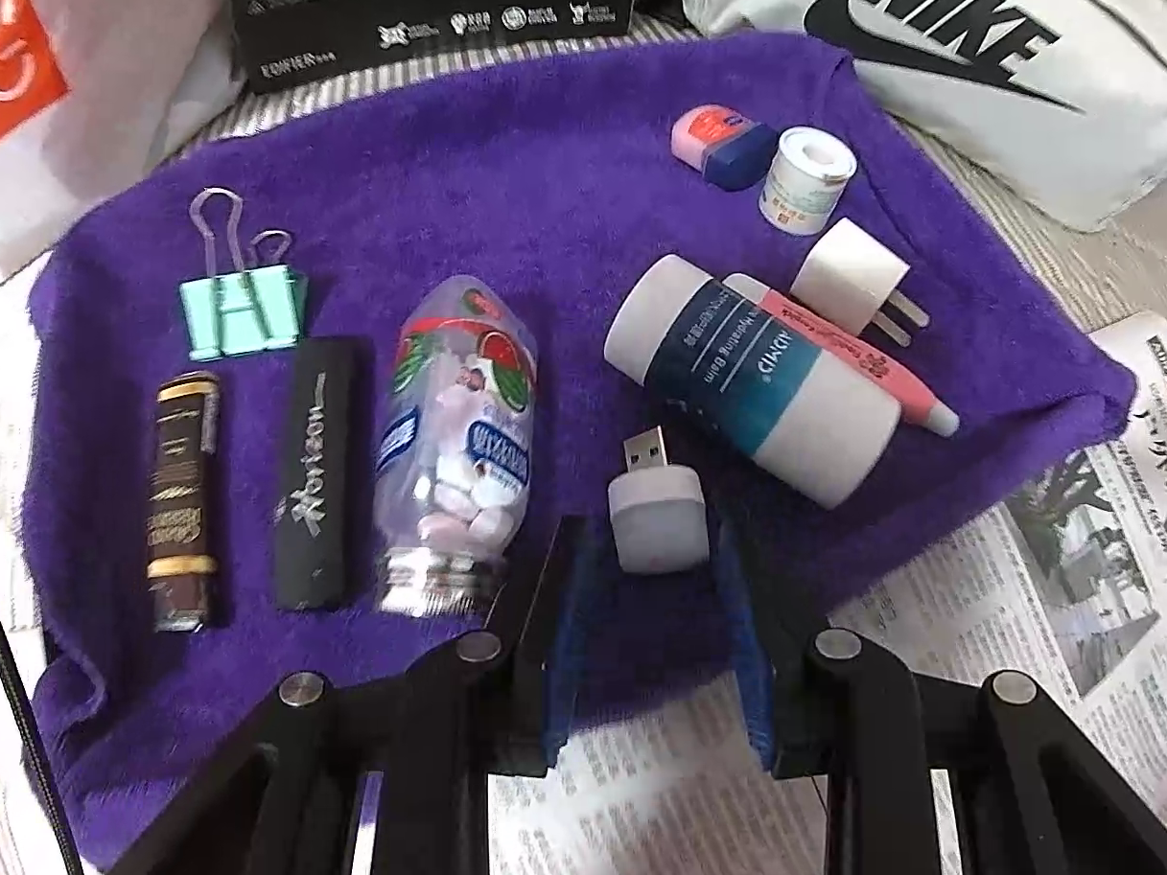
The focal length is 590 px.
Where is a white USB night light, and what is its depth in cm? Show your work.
Position in the image: (654, 510)
Edges: (647, 431), (666, 572)
Size in the image = sqrt((666 - 647)^2 + (572 - 431)^2) = 142 px
Physical size ≈ 3.5 cm
Distance = focal length * physical size / size in the image = 590 * 3.5 / 142 = 14.5 cm
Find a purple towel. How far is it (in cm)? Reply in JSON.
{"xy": [472, 197], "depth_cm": 20.3}
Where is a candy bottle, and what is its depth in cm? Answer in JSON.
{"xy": [457, 448], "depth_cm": 12.0}
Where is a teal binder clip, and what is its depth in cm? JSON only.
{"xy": [241, 312], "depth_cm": 15.2}
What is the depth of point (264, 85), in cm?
22.6
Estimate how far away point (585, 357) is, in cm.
17.6
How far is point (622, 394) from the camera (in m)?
0.172
